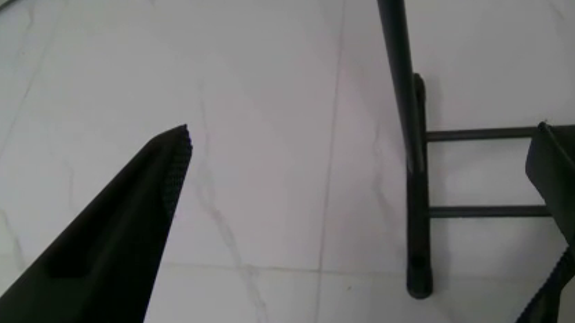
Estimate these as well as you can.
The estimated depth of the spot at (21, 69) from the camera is 119.4 cm.
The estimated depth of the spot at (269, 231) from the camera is 81.6 cm.
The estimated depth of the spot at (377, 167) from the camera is 80.7 cm.
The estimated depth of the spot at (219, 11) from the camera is 109.1 cm.
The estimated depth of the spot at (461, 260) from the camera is 69.9 cm.
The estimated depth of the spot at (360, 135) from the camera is 84.4 cm.
